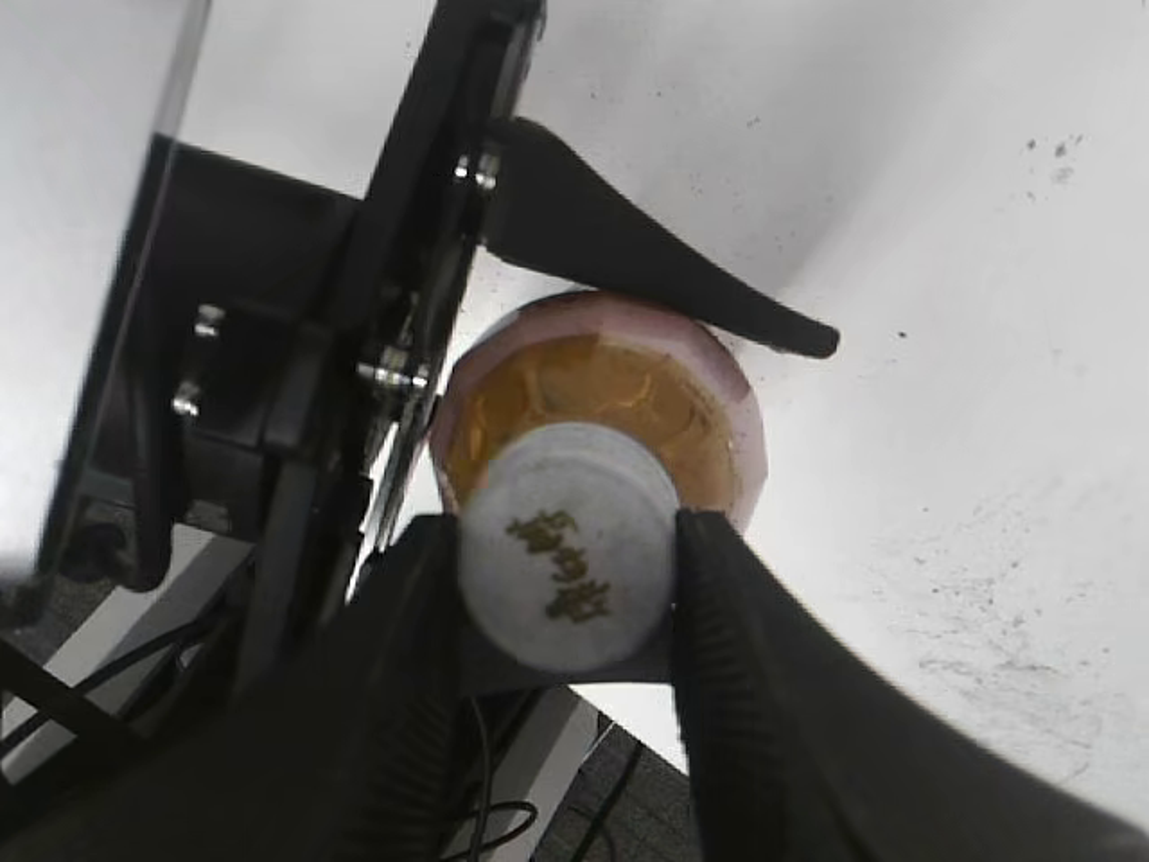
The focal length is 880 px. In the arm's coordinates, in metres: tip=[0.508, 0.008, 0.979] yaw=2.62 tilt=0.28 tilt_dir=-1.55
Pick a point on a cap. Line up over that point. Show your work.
Cap: at (566, 566)
Going straight down, the gripper lands at: (570, 583)
Offset right in the picture ≈ 0.001 m
Offset up in the picture ≈ 0.008 m
Picture right, in the arm's axes = (cos(yaw), sin(yaw)) = (cos(2.62), sin(2.62)) = (-0.867, 0.498)
Picture up, in the arm's axes = (-sin(yaw), cos(yaw)) = (-0.498, -0.867)
Move = offset right * picture right + offset up * picture up = 0.001 * (-0.867, 0.498) + 0.008 * (-0.498, -0.867) = (-0.005, -0.006) m
Goal = tip + move = (0.508, 0.008) + (-0.005, -0.006) = (0.503, 0.002) m
Length of the move = sqrt((-0.005)^2 + (-0.006)^2) = 0.008 m
Already lined up (within 0.02 m)? 0.008 < 0.02, so yes
